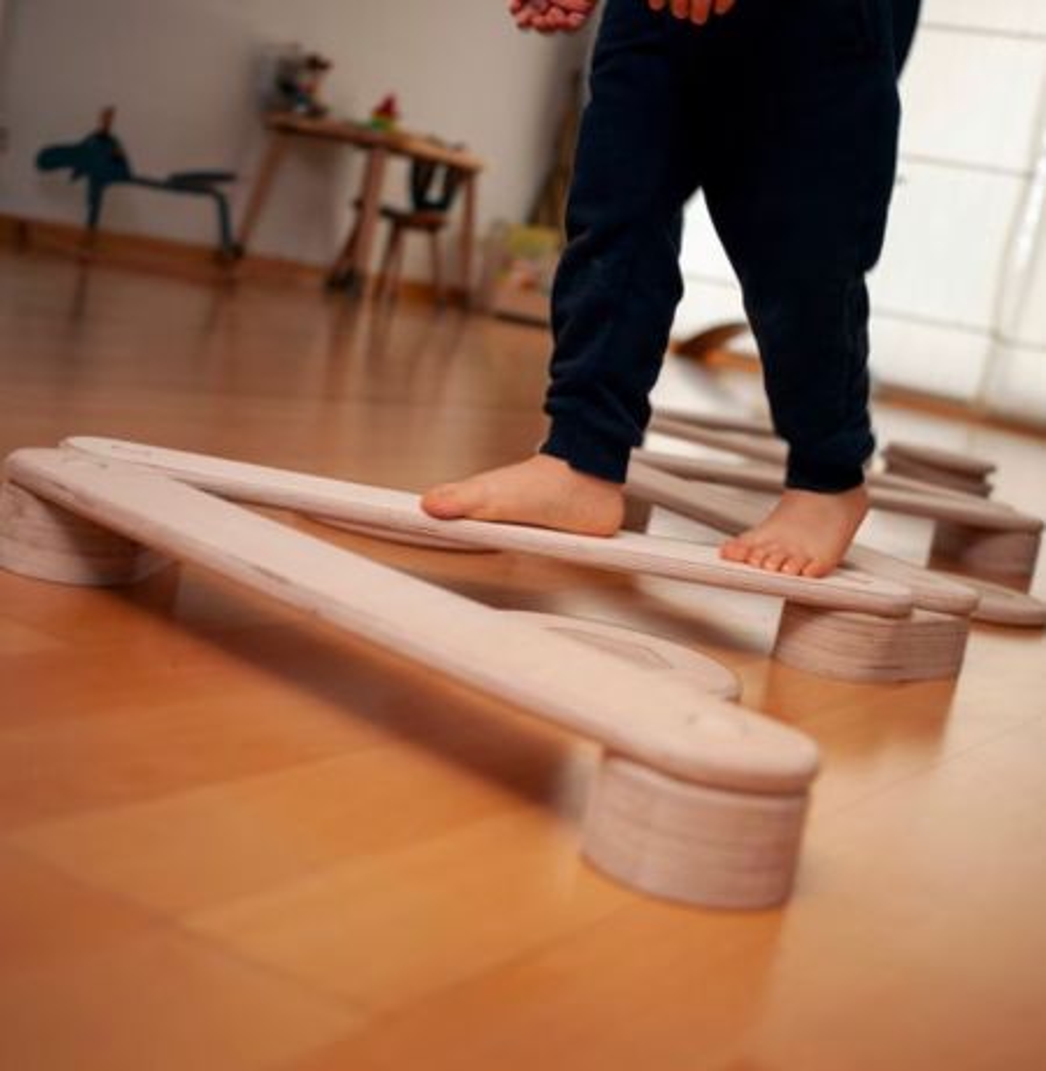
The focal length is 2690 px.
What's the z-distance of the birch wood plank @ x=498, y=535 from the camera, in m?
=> That's 2.16 m.
